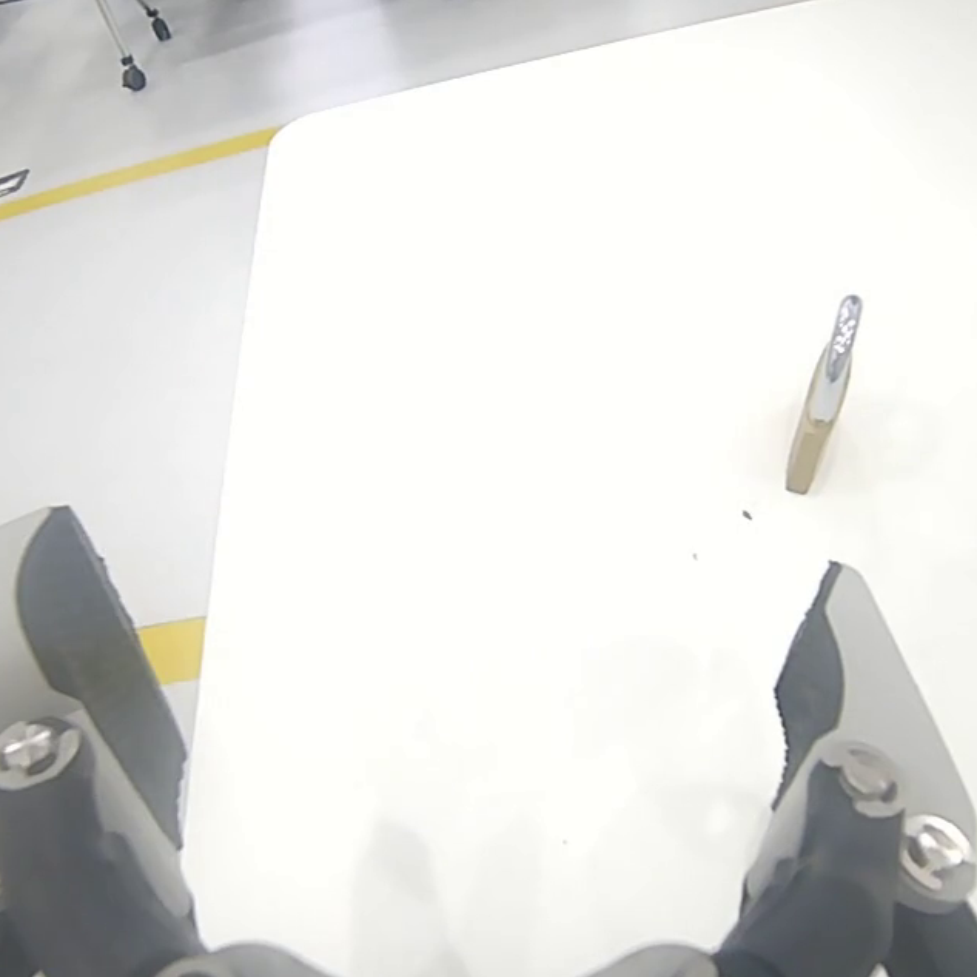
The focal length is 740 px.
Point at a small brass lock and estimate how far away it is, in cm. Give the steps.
Pixel: (819, 432)
Edge pixels: (795, 493), (856, 296)
Apparent size = √((856 − 795)² + (493 − 296)²) = 206 px
Actual size ≈ 6.9 cm
Distance from the camera = focal length × actual size / apparent size = 740 × 6.9 / 206 = 24.8 cm
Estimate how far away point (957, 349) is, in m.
0.285
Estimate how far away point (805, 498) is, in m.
0.267
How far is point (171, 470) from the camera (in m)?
1.384
